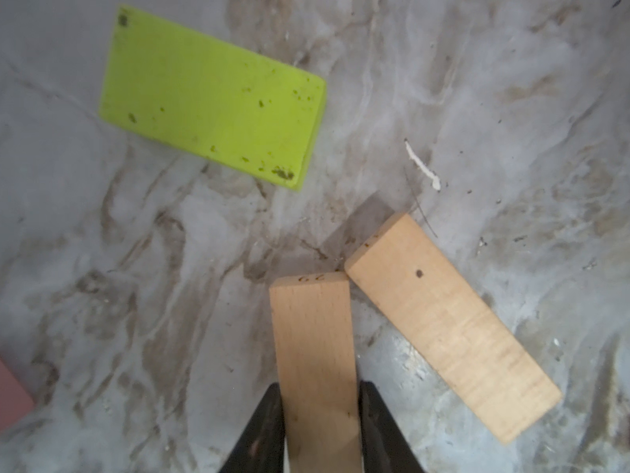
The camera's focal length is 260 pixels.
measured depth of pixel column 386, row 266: 7.9 cm
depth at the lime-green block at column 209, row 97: 7.8 cm
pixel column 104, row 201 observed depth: 9.8 cm
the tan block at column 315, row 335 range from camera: 8.1 cm
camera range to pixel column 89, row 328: 10.2 cm
